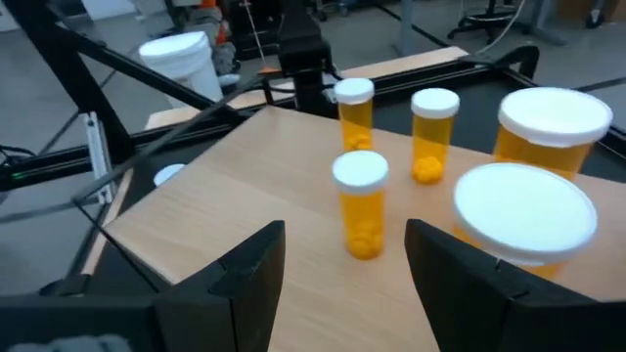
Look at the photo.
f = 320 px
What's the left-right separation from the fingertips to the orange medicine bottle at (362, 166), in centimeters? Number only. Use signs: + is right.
1.2
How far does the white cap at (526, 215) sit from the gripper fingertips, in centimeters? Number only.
6.4
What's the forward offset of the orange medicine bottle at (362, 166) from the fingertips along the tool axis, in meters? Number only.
0.048
